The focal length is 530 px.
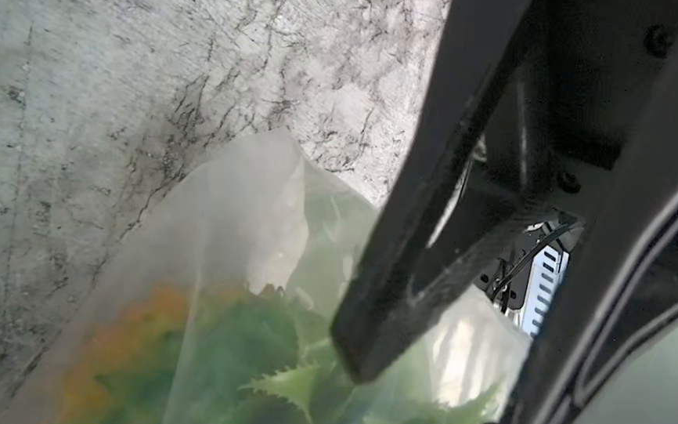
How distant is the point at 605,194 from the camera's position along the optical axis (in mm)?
84

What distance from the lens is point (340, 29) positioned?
43.0 centimetres

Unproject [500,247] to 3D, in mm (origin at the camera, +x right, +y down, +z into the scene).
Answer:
(42, 9, 133)

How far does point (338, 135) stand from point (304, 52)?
0.064 metres

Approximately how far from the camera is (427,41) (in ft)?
1.533

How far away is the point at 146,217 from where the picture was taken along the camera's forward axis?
0.356 metres

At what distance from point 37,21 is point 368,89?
0.200m

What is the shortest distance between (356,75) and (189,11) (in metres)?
0.119

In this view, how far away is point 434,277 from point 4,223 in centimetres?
27.7

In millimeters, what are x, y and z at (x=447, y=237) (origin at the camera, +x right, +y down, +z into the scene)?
(25, 6, 121)

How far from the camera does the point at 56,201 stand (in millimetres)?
340

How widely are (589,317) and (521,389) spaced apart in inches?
0.59

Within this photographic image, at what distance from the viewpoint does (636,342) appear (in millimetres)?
91

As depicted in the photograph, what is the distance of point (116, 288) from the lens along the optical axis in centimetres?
33.5

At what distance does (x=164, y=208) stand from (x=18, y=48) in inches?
4.18

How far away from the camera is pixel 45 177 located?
0.340 metres

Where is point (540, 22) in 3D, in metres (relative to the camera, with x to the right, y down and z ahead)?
(0.042, -0.038, 0.103)

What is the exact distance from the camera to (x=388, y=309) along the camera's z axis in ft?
0.346
